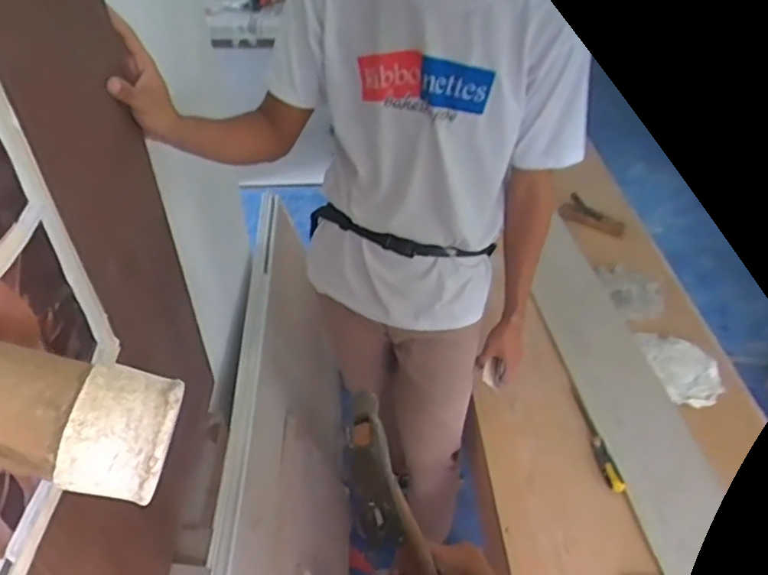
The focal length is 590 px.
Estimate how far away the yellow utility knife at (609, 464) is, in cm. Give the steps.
Edges: (592, 437), (621, 493)
True span across the line of sight ≈ 12.4 cm
Span in pixels = √((621 − 592)² + (493 − 437)²) = 63 px
Distance = focal length × true span ÷ span in pixels = 590 × 12.4 ÷ 63 = 116.1 cm
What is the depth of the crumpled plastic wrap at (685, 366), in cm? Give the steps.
Edges: (655, 333), (700, 408)
True span across the line of sight ≈ 19.7 cm
Span in pixels = √((700 − 655)² + (408 − 333)²) = 87 px
Distance = focal length × true span ÷ span in pixels = 590 × 19.7 ÷ 87 = 133.6 cm
